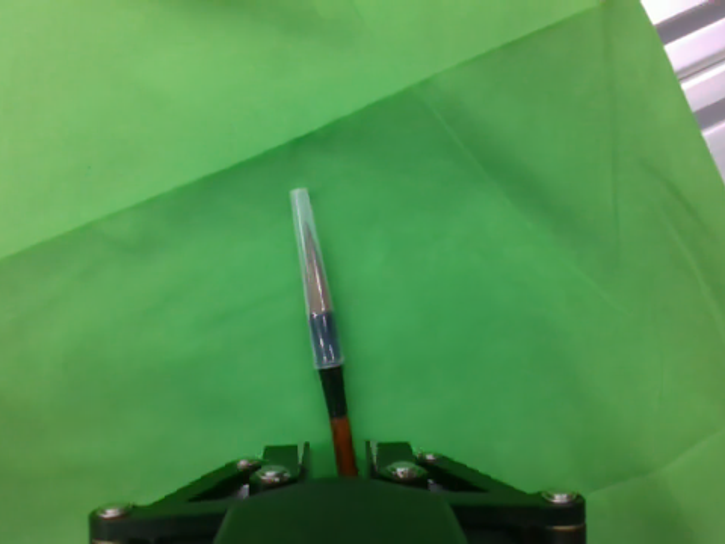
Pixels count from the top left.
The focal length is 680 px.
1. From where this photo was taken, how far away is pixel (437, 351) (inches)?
It's about 10.7 in away.
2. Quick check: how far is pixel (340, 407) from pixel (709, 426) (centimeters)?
Straight line: 15.1 cm.
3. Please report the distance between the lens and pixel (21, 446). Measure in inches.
Estimated at 10.1 in.
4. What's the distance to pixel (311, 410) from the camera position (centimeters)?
Maybe 26.6 cm.
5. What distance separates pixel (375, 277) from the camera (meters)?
The depth is 0.269 m.
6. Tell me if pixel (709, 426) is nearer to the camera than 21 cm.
nope
